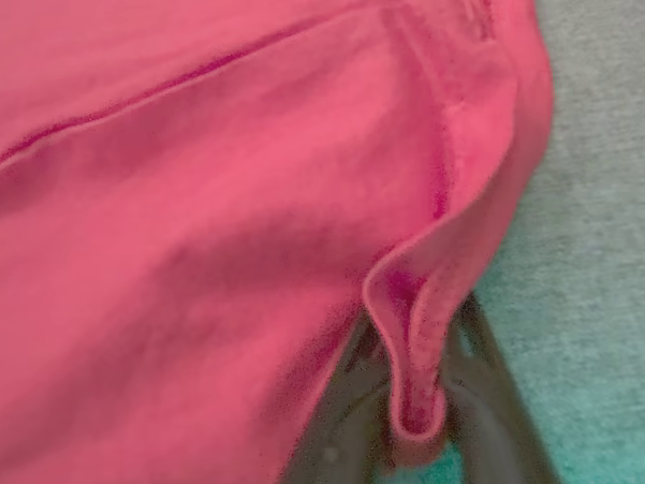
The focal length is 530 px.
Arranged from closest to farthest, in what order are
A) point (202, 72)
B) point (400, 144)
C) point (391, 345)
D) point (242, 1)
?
point (391, 345) → point (400, 144) → point (202, 72) → point (242, 1)

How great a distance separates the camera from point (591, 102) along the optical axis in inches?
4.69

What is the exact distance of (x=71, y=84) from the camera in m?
0.144

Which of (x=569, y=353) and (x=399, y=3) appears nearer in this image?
(x=569, y=353)

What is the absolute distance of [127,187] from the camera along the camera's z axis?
12.4cm

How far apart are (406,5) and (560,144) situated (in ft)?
0.152

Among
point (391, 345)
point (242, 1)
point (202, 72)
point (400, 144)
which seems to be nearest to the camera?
point (391, 345)

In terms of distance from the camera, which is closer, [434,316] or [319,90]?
[434,316]

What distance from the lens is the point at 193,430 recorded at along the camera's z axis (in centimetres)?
9.4

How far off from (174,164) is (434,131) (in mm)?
57

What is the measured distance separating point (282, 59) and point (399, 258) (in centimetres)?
5.5

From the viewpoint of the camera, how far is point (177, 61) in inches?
5.21

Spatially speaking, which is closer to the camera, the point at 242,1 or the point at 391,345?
the point at 391,345

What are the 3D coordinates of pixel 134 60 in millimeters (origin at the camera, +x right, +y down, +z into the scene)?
(-47, -46, 144)

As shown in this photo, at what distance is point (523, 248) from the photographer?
0.340 feet

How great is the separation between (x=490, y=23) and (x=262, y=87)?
2.47 inches

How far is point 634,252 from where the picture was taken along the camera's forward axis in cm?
9.9

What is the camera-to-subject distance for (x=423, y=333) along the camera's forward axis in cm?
8.7

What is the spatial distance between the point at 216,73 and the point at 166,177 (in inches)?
0.99

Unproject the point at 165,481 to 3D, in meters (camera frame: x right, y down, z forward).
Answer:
(-0.026, 0.040, 0.092)

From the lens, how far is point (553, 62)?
0.128 m

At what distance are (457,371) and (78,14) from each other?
0.510 feet

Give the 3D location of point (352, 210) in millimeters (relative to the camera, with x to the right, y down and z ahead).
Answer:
(6, -6, 99)
